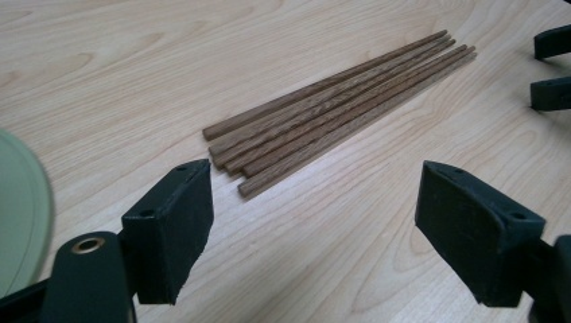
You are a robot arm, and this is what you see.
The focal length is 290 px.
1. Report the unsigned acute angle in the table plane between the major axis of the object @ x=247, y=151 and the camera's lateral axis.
About 38°.
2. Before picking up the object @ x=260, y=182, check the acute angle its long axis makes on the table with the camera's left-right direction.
About 36°.
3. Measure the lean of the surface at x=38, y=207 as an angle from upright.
About 84°.
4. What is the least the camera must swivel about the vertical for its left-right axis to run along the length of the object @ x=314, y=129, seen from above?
About 38°.
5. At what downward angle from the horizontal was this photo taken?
About 56°.
